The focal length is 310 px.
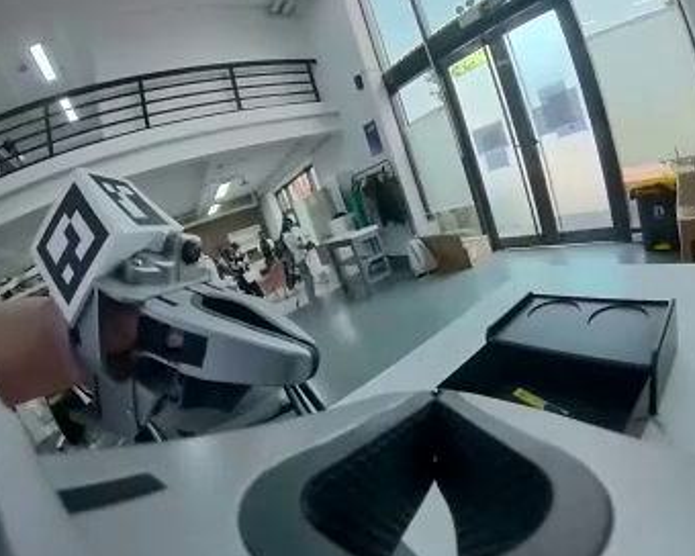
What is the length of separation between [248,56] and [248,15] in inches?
31.54

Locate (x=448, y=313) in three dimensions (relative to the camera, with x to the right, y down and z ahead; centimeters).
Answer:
(82.7, 31.2, 248.3)

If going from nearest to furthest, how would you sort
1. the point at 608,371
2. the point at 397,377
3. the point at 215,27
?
the point at 608,371 < the point at 397,377 < the point at 215,27

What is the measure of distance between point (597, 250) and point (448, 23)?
3.00 m

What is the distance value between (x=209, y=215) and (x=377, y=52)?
152.25 inches

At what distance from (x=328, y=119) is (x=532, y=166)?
3.23 meters

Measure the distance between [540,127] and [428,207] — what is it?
195.5 centimetres

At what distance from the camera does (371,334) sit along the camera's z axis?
2.77 m

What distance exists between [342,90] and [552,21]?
3.07 meters

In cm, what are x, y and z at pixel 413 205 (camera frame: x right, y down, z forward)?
(87.2, -98.3, 403.9)

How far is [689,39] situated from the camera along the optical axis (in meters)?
0.97

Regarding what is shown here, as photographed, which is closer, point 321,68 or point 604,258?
point 604,258

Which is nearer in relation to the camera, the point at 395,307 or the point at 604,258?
the point at 604,258

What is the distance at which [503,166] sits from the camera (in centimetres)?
298.8

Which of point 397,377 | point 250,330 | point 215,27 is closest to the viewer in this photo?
point 250,330

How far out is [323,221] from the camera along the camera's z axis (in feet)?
16.83

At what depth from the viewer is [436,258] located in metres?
3.71

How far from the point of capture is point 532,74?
2.28 meters

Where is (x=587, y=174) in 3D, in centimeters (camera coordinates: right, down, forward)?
(225.4, -98.1, 224.5)

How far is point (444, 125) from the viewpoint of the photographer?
133.62 inches

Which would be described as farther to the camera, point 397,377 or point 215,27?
point 215,27

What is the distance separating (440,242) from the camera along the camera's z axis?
354.7 centimetres

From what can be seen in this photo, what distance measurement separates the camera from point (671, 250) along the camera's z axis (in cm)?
155.5
